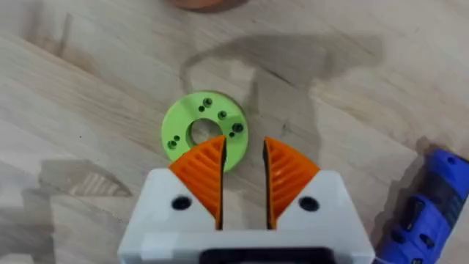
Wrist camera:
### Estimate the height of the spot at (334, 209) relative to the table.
20.1 centimetres

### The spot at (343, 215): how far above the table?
20.3 centimetres

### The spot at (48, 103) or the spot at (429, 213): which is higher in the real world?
the spot at (429, 213)

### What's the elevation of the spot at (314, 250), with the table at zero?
21.7 centimetres

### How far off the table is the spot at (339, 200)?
19.6 centimetres

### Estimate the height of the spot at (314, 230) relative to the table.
20.9 centimetres

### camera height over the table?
28.2 centimetres

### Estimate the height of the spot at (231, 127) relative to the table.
1.8 centimetres

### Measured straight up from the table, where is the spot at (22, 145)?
0.0 centimetres

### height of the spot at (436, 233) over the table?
3.9 centimetres

